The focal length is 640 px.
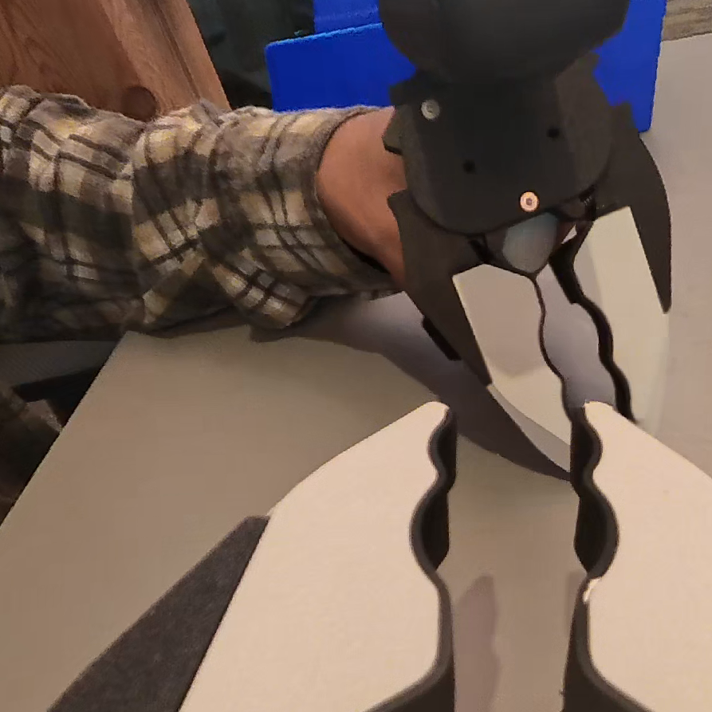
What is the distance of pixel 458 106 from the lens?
0.733 feet

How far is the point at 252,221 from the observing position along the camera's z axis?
34.7cm

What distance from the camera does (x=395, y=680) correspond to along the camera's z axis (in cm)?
6.6

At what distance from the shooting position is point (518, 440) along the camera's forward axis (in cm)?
26.9

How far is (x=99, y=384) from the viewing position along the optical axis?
1.332ft
